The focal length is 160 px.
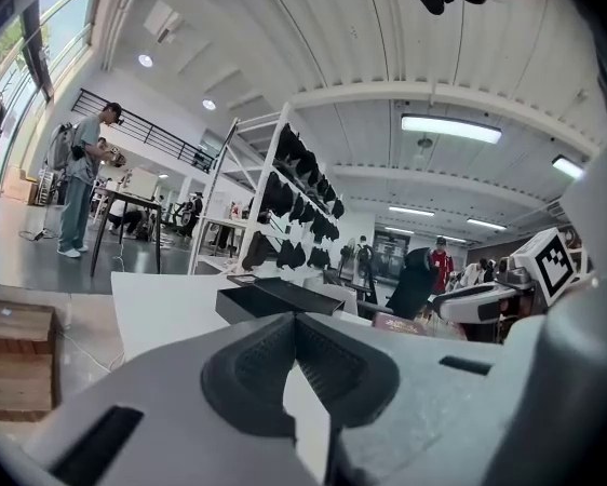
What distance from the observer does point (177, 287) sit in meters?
0.393

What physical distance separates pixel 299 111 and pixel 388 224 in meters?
4.337

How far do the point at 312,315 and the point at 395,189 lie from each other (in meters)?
4.579

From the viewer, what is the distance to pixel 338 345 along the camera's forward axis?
0.232ft

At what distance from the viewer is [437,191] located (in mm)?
3196

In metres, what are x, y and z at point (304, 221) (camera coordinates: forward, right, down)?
(1.551, 0.006, -0.202)

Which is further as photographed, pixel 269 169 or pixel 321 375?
pixel 269 169

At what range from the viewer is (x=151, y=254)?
5.882 feet

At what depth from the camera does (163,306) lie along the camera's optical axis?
0.284 meters

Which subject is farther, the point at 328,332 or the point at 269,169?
the point at 269,169

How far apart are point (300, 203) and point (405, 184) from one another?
3.270 m

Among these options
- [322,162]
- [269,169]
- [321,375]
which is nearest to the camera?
[321,375]

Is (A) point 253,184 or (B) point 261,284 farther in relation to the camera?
(A) point 253,184

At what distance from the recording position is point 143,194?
1.064 metres

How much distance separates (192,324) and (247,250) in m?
0.711

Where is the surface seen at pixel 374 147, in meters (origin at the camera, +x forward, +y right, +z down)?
(2.445, 1.238, -1.620)

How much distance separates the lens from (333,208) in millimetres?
2406

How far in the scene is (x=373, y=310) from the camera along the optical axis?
0.817 meters

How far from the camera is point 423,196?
11.960 feet

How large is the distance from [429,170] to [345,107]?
2086mm

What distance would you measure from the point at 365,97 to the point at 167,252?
3532 mm

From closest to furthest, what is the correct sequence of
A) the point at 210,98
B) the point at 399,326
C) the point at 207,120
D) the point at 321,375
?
the point at 321,375 → the point at 399,326 → the point at 210,98 → the point at 207,120

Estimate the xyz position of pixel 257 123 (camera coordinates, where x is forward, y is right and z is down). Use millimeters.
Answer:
(1131, -370, -998)
